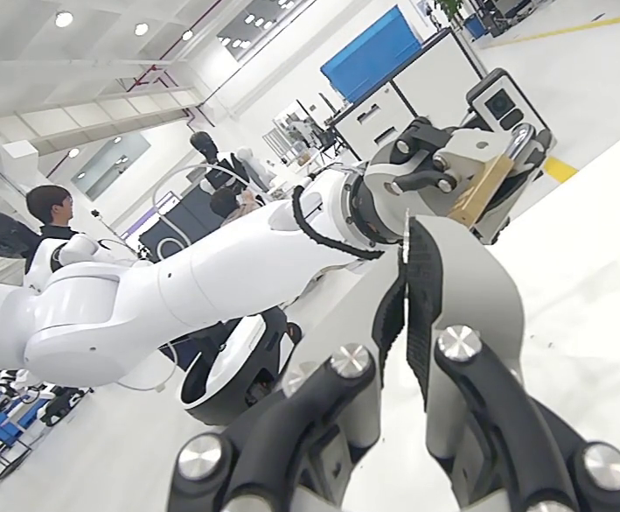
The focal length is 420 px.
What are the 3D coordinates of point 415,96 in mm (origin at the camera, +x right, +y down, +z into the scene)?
(558, -823, 2053)

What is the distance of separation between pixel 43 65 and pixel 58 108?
77.0 cm

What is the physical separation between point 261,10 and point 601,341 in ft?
22.63

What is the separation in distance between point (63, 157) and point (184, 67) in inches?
82.67

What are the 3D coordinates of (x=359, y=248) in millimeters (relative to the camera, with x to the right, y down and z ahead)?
(43, -7, 326)

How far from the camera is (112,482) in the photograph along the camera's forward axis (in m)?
3.44

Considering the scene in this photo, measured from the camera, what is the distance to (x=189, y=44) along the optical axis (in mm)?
6252

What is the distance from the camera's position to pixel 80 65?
5.44m

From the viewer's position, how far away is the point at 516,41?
511.3 centimetres

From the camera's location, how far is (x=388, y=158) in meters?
0.24

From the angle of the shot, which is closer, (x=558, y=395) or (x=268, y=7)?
(x=558, y=395)

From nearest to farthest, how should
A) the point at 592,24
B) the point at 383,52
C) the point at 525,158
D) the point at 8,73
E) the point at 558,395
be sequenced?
the point at 525,158 → the point at 558,395 → the point at 383,52 → the point at 592,24 → the point at 8,73

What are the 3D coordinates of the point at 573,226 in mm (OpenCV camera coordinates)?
(285, -33, 404)

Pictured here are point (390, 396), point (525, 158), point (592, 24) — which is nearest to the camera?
point (525, 158)

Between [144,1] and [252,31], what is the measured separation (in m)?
1.48

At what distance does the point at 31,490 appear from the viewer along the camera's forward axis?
471.3 centimetres

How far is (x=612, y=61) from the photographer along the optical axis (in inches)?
102.46

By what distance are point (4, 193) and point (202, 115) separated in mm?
2659

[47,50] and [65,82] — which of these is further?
[65,82]

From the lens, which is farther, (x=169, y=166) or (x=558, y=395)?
(x=169, y=166)

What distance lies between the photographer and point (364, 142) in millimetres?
2177

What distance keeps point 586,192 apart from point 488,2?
6.33m

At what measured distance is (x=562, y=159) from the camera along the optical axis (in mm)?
2165
